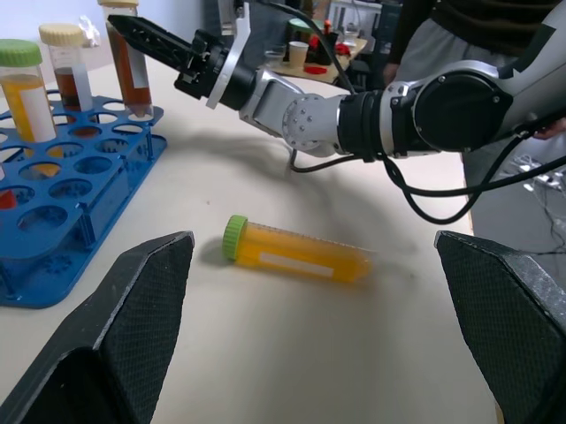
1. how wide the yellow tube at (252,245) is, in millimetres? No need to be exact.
29 millimetres.
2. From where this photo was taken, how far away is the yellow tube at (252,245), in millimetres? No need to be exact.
258 millimetres.
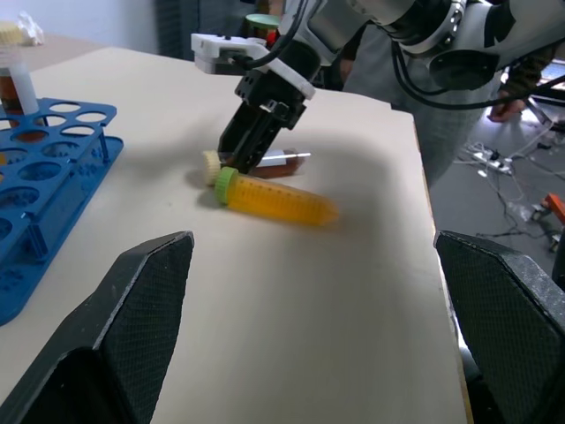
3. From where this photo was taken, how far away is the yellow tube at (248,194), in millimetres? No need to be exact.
311 millimetres.
